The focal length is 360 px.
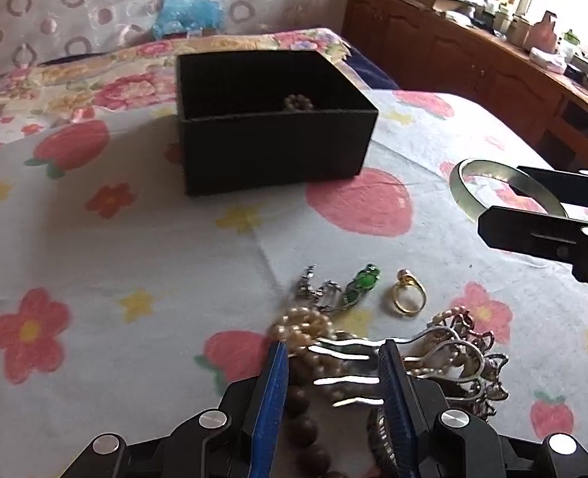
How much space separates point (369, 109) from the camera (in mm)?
234

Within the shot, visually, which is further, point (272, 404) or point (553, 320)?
point (553, 320)

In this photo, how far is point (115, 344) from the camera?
15.7 centimetres

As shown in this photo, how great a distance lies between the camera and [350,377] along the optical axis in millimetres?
146

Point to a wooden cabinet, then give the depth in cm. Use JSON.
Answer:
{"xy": [482, 61], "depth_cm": 122.7}

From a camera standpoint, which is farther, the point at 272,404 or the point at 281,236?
the point at 281,236

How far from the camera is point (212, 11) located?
5.446 ft

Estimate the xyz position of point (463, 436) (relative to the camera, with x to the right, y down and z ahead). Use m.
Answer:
(0.036, 0.043, 0.064)

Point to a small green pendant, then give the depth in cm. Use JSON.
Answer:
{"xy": [363, 281], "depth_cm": 19.2}

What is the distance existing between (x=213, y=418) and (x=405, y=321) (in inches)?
5.24

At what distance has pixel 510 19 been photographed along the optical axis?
130.6 cm

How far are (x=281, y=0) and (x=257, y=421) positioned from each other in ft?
7.25

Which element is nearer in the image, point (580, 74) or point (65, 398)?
point (65, 398)

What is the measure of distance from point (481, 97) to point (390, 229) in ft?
4.60

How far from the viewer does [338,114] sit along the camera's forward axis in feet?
0.71

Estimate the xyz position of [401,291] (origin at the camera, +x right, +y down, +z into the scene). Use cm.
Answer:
(6.1, 3.0, 19.8)

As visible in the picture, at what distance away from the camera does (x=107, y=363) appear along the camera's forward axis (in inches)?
5.89

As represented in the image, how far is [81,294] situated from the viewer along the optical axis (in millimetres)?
173

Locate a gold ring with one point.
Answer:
(407, 297)

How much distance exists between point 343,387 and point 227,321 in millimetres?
65
